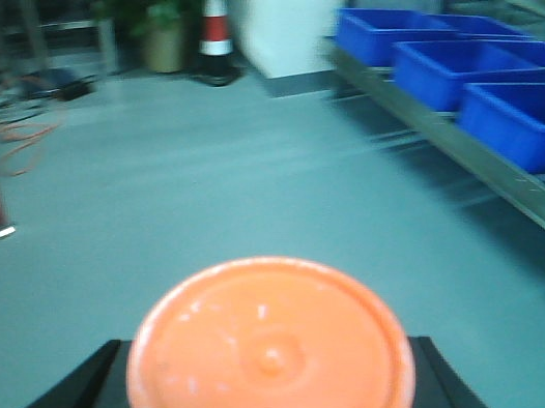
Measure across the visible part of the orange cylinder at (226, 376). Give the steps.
True span ≈ 5.1 cm
Endpoints: (126, 376), (413, 376)
Apparent span = 413 - 126 = 287 px
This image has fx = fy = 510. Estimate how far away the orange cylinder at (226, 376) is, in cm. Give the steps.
Distance from the camera = focal length · true span / apparent span = 510 · 5.1 / 287 = 9.1 cm
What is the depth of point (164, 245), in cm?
185.1
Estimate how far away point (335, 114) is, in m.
2.666
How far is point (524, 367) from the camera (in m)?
1.445
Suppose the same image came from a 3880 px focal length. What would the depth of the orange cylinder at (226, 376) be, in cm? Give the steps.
Distance from the camera = focal length · true span / apparent span = 3880 · 5.1 / 287 = 68.9 cm
